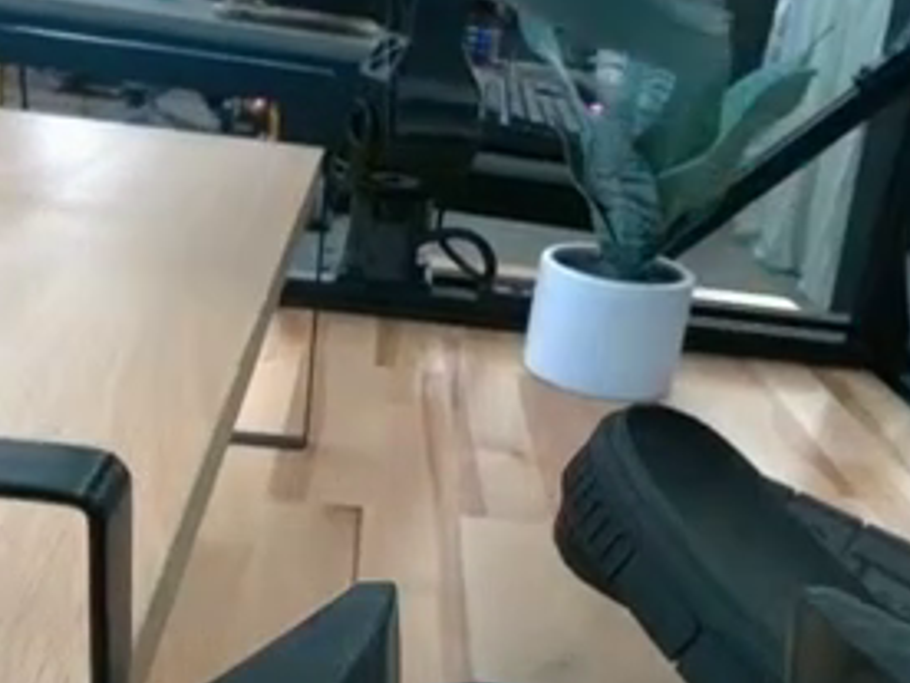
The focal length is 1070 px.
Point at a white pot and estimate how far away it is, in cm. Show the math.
Position in the image: (605, 321)
Opposite edges: (533, 308), (681, 339)
Size in the image = sqrt((681 - 533)^2 + (339 - 308)^2) = 151 px
Physical size ≈ 9.6 cm
Distance = focal length * physical size / size in the image = 1070 * 9.6 / 151 = 68.0 cm
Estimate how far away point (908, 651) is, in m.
0.086
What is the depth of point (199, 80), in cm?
99.3
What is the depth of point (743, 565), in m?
0.261
